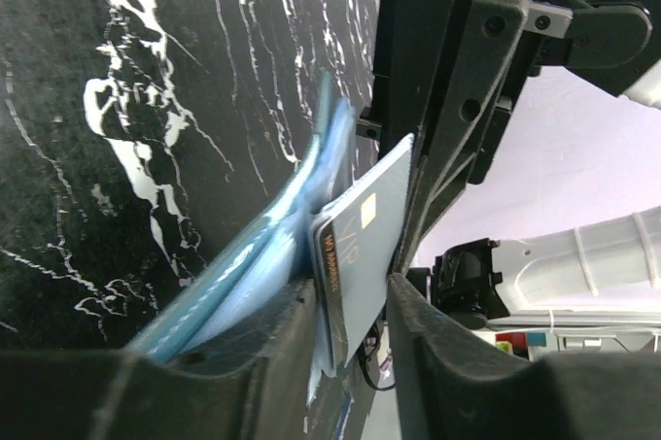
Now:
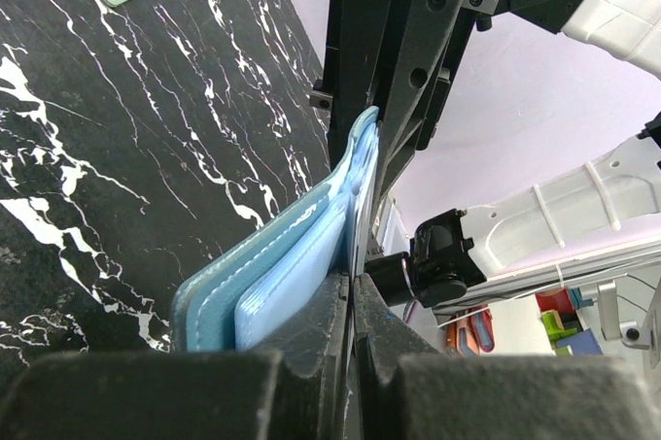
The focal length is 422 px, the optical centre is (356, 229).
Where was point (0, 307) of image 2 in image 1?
[91, 265]
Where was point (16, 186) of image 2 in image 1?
[126, 125]
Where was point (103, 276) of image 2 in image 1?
[183, 245]
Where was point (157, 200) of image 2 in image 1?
[240, 169]
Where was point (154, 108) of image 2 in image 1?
[253, 66]
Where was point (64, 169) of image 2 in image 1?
[170, 116]
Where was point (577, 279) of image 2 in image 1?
[567, 329]
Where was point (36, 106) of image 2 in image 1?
[158, 37]
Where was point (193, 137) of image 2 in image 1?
[279, 106]
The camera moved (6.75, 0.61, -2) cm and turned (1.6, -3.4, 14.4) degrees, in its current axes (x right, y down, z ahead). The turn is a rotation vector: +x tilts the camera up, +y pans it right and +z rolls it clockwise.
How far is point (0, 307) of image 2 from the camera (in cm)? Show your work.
Same point in image 1: (91, 265)
Lens distortion: too large to triangulate
Depth ≈ 16.7 cm
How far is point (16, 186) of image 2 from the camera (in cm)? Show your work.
Same point in image 1: (126, 125)
Lens distortion: too large to triangulate
Depth ≈ 18.7 cm
